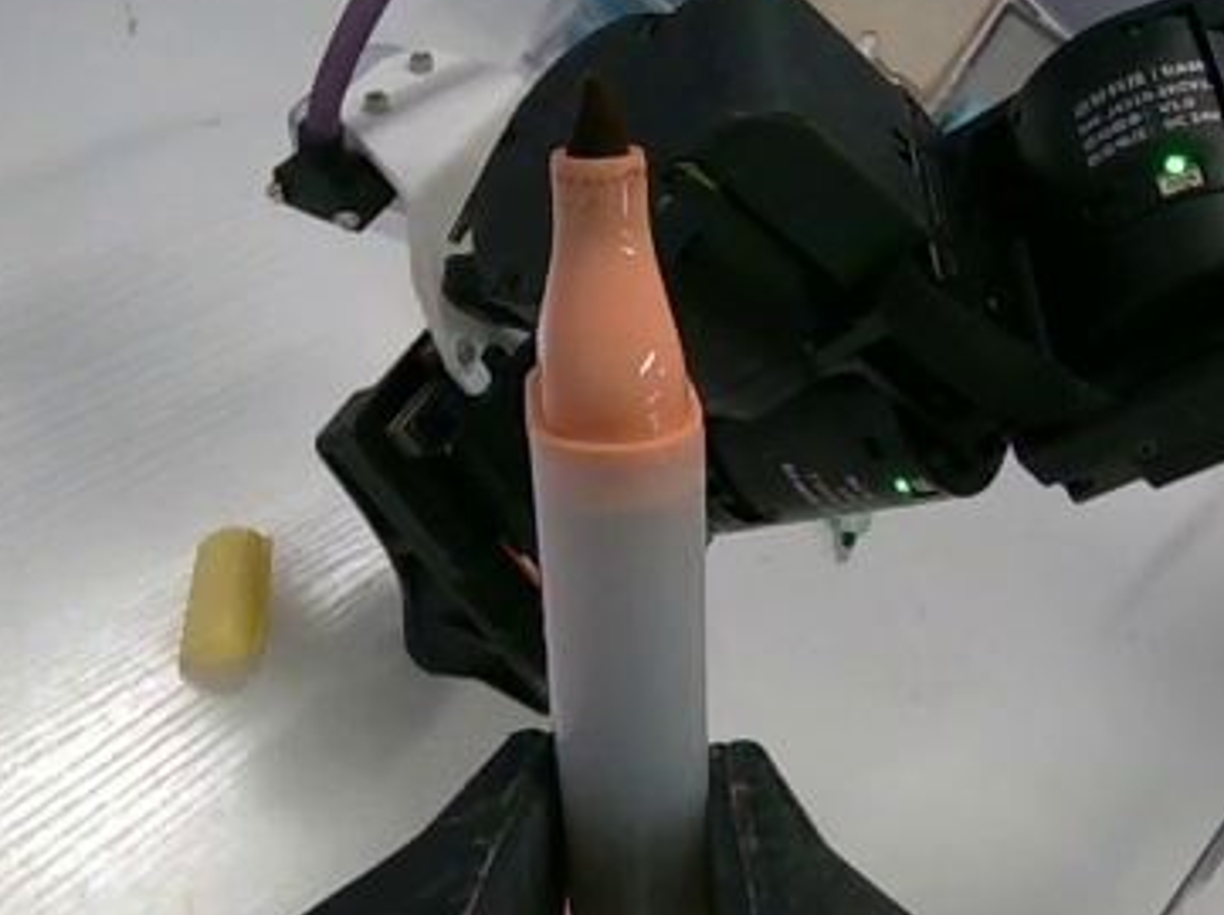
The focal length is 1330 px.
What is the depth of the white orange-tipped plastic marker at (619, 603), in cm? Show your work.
Real span ≈ 1.4 cm
Edges: (543, 604), (702, 602)
Span in the image = √((702 − 543)² + (604 − 602)²) = 159 px
Depth = focal length × real span ÷ span in the image = 1330 × 1.4 ÷ 159 = 11.7 cm
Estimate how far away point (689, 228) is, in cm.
22.0
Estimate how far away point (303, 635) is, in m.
0.41
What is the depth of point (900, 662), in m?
0.50
